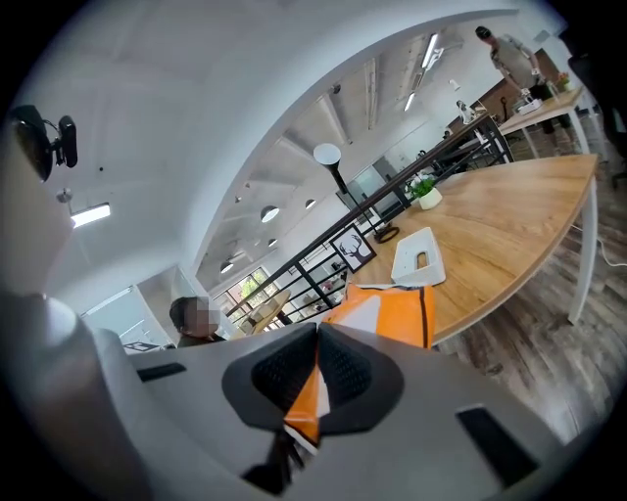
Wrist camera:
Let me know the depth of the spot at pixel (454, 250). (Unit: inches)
It's 12.8 inches away.

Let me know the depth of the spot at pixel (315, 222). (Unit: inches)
It's 246.7 inches away.

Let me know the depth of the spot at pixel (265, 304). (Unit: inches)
It's 49.3 inches away.

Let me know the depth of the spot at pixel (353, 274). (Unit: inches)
It's 28.6 inches away.

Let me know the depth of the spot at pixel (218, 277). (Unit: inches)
It's 201.9 inches away.

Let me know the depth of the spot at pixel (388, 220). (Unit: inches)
It's 50.6 inches away.

